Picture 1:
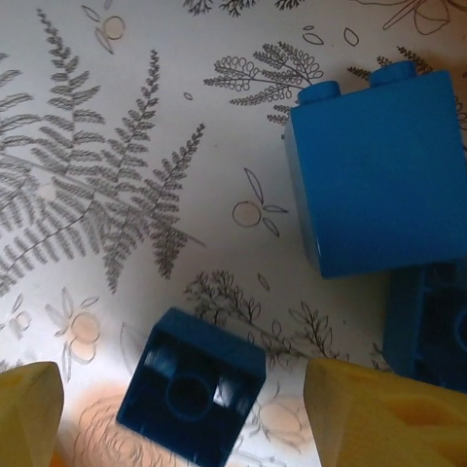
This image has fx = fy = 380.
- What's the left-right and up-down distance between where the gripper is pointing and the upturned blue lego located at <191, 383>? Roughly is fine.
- 0 cm to the right; 1 cm down
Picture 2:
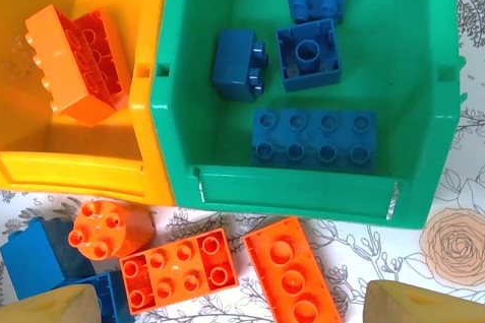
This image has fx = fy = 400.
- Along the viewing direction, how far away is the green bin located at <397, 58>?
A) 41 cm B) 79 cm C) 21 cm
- C)
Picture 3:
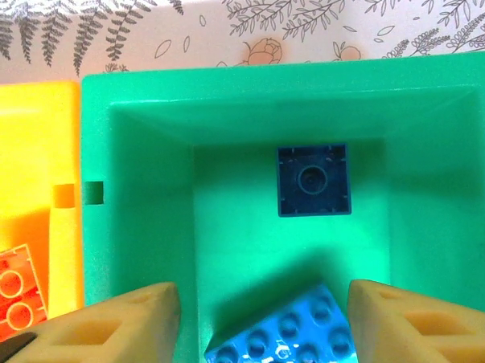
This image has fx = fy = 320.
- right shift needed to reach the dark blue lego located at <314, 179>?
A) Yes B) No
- A)
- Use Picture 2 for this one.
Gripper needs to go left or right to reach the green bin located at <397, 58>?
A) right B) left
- A)
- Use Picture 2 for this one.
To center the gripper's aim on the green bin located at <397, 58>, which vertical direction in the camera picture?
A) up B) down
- A)
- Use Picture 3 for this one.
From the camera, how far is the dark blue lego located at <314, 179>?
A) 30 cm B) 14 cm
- B)
